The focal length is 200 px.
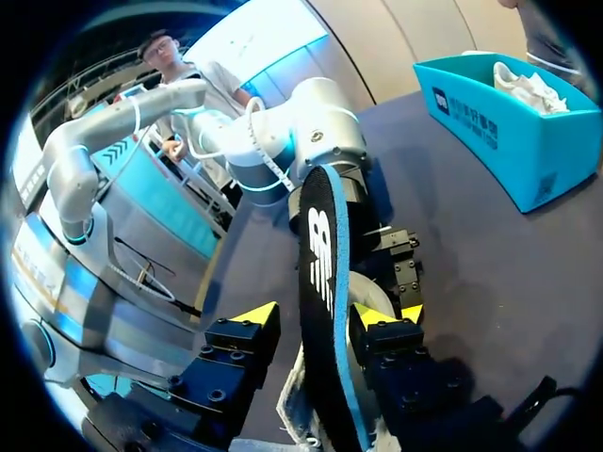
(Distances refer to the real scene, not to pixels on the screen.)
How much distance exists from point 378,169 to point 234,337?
1.205ft

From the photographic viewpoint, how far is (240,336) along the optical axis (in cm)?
7.2

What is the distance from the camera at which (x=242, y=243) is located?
0.469 m

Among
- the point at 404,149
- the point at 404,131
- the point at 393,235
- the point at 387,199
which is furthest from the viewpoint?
the point at 404,131

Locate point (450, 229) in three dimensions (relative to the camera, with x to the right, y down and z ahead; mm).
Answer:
(175, -3, 213)

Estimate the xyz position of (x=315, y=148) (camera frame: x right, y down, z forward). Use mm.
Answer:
(0, -93, 209)

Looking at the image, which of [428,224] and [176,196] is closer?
[428,224]

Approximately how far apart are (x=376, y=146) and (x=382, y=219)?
223 millimetres

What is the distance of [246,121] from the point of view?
22.1 centimetres

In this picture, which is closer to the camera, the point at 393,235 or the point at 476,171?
the point at 393,235

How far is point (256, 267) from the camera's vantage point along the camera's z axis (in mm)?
381

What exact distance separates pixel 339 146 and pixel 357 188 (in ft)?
0.241

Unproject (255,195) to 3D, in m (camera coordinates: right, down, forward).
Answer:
(-0.105, -0.064, 0.339)

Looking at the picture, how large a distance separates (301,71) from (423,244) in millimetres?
1744

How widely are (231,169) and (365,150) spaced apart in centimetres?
20.6

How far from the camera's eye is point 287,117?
0.846ft

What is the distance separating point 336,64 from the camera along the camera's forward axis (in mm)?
1182

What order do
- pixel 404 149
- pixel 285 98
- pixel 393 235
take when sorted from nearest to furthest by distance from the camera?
pixel 393 235
pixel 404 149
pixel 285 98

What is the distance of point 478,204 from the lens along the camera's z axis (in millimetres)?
203

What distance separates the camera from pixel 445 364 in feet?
0.430

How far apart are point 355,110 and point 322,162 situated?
168.8cm

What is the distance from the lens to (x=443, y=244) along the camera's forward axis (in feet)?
0.687

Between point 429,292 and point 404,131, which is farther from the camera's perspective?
point 404,131
